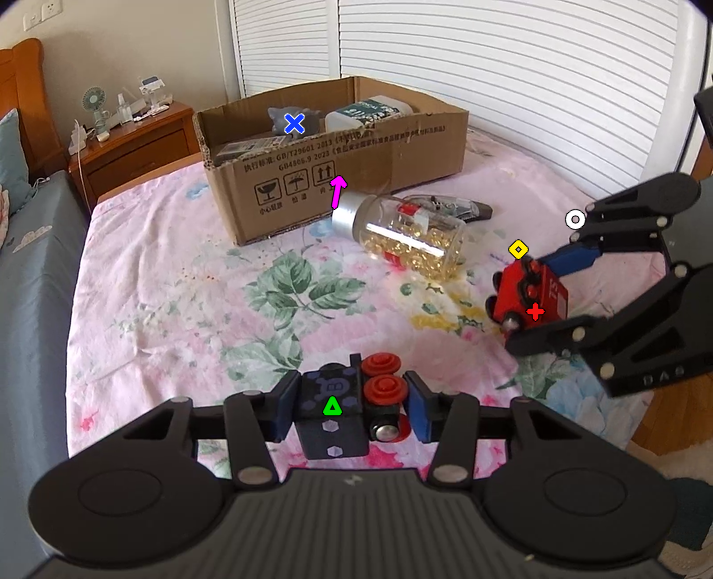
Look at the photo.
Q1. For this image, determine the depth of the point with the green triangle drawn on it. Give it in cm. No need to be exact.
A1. About 13 cm.

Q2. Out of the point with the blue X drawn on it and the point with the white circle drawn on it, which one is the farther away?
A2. The point with the blue X drawn on it.

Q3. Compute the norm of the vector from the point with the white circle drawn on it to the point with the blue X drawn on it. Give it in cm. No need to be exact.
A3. About 33 cm.

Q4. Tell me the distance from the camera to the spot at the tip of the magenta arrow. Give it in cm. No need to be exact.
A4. About 27 cm.

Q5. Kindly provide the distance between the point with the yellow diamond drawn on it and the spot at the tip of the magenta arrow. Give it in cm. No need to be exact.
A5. About 16 cm.

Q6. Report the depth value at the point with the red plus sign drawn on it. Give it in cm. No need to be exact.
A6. About 16 cm.

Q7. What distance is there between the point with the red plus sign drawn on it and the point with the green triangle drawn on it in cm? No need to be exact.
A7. About 12 cm.

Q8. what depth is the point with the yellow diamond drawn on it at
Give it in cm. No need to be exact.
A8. About 26 cm.

